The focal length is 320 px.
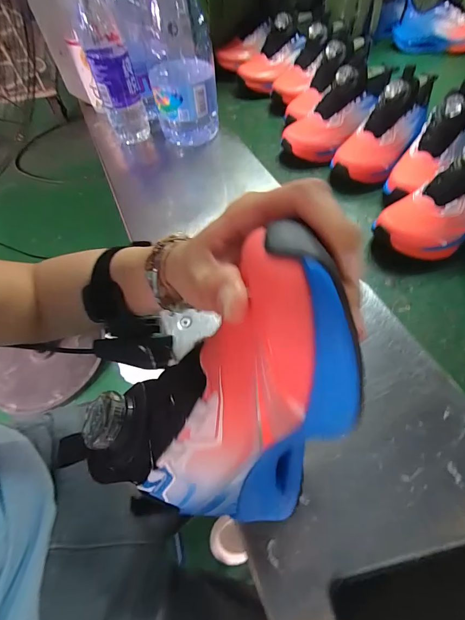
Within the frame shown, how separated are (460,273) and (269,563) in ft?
1.266

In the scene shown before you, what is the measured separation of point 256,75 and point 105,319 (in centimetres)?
65.6

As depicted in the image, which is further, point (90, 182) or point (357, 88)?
point (90, 182)

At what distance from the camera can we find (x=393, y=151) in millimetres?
496

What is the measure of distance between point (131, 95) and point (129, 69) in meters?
0.038

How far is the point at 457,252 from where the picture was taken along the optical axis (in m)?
0.411

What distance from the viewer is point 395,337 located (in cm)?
33.6

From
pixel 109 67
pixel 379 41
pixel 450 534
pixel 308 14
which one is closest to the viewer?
pixel 450 534

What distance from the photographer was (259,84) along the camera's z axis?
65.7 centimetres

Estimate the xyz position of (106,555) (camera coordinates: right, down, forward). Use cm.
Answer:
(-12.9, 25.2, 36.2)

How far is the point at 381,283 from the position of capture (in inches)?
16.11

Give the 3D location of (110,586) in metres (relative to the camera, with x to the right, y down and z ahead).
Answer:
(-0.120, 0.272, 0.349)

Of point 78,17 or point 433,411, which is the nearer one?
point 433,411

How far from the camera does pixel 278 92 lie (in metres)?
0.629

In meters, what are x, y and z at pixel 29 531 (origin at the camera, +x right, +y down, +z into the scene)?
(-0.187, 0.203, 0.326)

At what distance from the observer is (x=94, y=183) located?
1611 mm

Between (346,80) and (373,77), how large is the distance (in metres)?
0.059

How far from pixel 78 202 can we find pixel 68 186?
9.5 centimetres

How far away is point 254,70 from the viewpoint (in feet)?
2.157

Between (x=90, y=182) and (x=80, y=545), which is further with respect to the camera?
(x=90, y=182)

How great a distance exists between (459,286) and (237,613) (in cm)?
42.7

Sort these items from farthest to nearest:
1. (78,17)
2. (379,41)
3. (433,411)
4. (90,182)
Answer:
(90,182) → (379,41) → (78,17) → (433,411)

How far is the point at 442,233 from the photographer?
0.390 m
